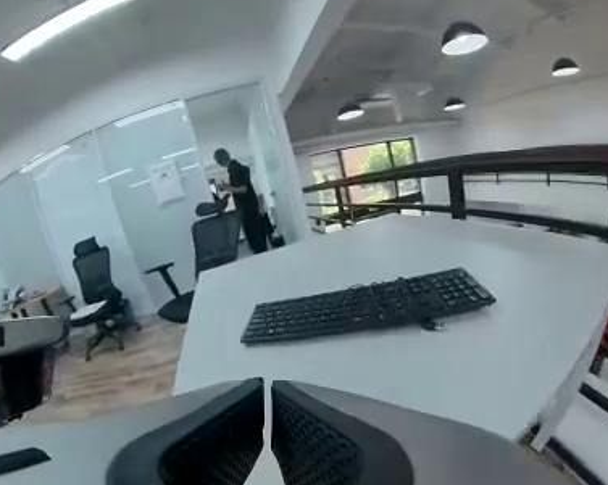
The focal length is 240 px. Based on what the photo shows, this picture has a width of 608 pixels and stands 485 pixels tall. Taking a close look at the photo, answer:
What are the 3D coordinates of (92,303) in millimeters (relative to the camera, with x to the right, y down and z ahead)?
(-2276, 635, 2005)

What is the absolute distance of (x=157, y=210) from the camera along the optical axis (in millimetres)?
2476

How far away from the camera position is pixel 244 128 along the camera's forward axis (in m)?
2.741

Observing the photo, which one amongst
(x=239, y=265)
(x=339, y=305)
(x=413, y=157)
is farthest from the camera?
(x=413, y=157)

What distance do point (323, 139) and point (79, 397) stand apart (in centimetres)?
590.0

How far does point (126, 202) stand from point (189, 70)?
1705mm

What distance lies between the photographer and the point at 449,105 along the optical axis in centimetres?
507.8

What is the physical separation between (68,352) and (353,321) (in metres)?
3.315

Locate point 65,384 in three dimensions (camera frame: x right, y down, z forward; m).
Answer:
(-2.066, 1.229, 1.314)

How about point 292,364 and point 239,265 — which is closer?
point 292,364

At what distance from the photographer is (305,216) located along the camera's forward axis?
9.702 ft

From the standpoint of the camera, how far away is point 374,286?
0.483 m

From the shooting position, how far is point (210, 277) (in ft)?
2.872

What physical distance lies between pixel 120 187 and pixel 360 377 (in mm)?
3079

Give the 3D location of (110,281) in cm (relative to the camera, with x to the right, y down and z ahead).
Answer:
(-204.2, 38.3, 208.3)

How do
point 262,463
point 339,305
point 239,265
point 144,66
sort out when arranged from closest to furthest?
1. point 262,463
2. point 339,305
3. point 239,265
4. point 144,66

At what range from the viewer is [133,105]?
7.253 ft

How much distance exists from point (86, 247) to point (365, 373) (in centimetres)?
299.6

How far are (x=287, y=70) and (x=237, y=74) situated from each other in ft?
2.209

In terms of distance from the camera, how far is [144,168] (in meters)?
2.369

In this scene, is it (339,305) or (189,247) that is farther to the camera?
(189,247)

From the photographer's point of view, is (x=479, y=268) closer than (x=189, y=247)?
Yes

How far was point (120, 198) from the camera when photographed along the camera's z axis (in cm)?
233.1
